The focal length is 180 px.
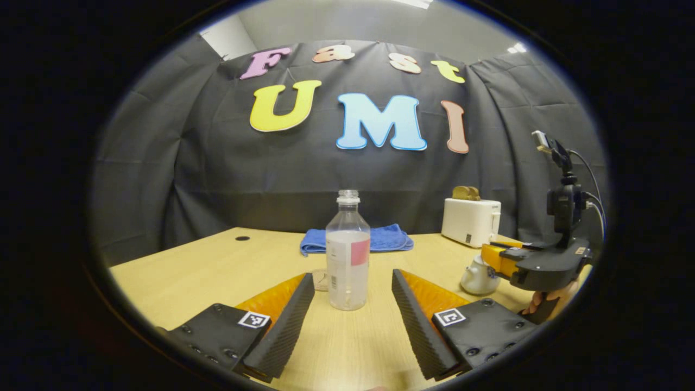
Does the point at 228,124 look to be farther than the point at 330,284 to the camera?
Yes

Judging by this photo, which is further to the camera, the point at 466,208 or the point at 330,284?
the point at 466,208

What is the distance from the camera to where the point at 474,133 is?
0.654 meters

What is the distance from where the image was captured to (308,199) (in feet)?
2.167

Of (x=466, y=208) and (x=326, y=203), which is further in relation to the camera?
(x=326, y=203)

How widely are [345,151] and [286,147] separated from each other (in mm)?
243

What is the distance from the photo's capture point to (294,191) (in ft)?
2.156

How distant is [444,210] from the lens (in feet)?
2.075

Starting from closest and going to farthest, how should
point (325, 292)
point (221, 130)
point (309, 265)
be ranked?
1. point (325, 292)
2. point (309, 265)
3. point (221, 130)

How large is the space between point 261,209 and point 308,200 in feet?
0.712

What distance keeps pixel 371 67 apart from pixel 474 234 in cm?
95.8

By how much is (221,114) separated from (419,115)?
1.001m

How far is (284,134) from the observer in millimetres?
645

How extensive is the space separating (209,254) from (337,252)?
435 mm

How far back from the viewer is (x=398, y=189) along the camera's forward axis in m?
0.659

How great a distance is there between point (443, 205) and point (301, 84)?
90.5 centimetres

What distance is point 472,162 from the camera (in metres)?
0.660

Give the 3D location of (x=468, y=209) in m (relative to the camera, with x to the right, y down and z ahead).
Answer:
(0.396, 0.041, 0.475)

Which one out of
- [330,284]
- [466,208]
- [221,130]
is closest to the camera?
[330,284]

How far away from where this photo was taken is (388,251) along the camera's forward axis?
49.9 cm

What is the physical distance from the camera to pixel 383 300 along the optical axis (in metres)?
0.248

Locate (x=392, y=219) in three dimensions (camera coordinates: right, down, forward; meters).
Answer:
(0.175, 0.095, 0.667)

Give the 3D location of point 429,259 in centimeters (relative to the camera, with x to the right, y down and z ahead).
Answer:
(22.2, 19.2, 41.4)
